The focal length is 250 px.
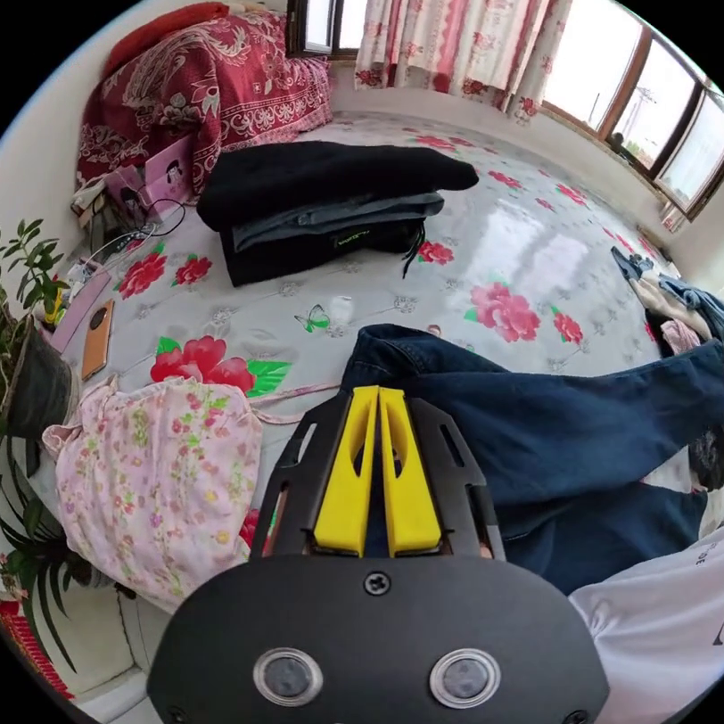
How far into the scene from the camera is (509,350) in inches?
18.45

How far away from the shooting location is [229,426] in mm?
310

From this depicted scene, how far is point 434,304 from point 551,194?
1338 millimetres

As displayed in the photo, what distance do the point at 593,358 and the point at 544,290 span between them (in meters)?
0.233

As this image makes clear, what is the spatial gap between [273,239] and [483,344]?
0.501 meters

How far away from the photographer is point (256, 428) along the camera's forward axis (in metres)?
0.335

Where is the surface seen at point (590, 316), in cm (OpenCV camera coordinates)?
(67.8, -15.7, 55.1)

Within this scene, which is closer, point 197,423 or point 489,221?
point 197,423

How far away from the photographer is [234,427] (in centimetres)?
31.3

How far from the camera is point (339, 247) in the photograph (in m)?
0.526

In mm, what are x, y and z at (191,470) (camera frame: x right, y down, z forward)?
(-221, 130, 259)

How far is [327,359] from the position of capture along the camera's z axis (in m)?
0.435

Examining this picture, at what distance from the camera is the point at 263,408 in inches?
15.30

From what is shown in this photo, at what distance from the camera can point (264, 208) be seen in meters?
0.451

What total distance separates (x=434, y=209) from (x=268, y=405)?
512 mm

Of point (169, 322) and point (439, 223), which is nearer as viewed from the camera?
point (169, 322)

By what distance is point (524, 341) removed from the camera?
19.06 inches

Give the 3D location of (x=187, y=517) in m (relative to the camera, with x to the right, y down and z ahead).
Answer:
(-0.226, 0.187, 0.233)

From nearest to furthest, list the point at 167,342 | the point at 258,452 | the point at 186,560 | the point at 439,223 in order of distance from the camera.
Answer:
the point at 186,560 < the point at 258,452 < the point at 167,342 < the point at 439,223

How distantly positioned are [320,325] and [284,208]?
26.7 centimetres

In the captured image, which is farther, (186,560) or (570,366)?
(570,366)

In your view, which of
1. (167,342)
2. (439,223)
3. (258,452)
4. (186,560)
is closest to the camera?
(186,560)

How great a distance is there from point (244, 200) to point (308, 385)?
1.313ft
